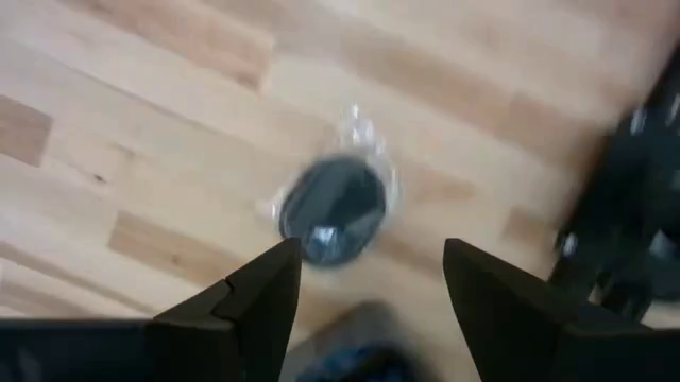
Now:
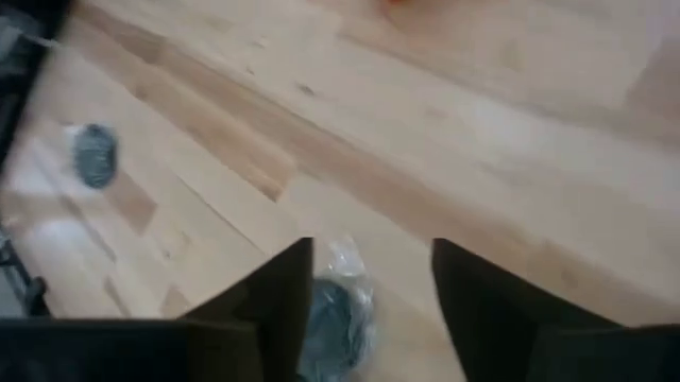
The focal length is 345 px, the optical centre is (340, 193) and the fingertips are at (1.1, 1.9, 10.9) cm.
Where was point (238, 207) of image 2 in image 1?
[203, 103]
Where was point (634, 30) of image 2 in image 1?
out of view
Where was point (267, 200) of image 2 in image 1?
[244, 89]
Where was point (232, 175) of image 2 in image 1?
[182, 62]
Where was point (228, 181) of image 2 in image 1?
[179, 73]
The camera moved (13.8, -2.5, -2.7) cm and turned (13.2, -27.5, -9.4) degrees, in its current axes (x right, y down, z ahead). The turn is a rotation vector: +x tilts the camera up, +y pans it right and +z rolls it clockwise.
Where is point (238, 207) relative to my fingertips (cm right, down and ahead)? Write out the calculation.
In image 1: (203, 103)
Lens distortion: small
With the camera's turn undone = (203, 103) rotated by (-13.2, 27.5, 9.4) degrees = (385, 182)
Disparity in x = 385 - 238 = 147 px
Pixels from centre = 385 - 340 = 45 px
Depth = (focal length × move right - pixels from centre × move ahead) / disparity = (345 × 13.8 - 45 × (-2.7)) / 147 = (4761 - (-121.5)) / 147 = 4882.5 / 147 = 33.2 cm
Right of the camera = (x - centre x) × depth / focal length = (238 - 340) × 33.2 / 345 = -9.8 cm
Down from the camera = (y - centre y) × depth / focal length = (207 - 193) × 33.2 / 345 = 1.3 cm
Offset = (right, down, depth) - fingertips = (-9.8, 1.3, 33.2) - (1.1, 1.9, 10.9) = (-10.9, -0.6, 22.3) cm
If I closed now, would that point be between the fingertips? no
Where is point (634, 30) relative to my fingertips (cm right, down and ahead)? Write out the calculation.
In image 1: out of view, so can't triangulate
Depth ≈ 20.6 cm
Right of the camera ≈ 17.8 cm
Down from the camera ≈ -9.9 cm
Offset = (right, down, depth) - fingertips = (17.8, -9.9, 20.6) - (1.1, 1.9, 10.9) = (16.7, -11.8, 9.7) cm
If I closed now, would that point be between the fingertips? no
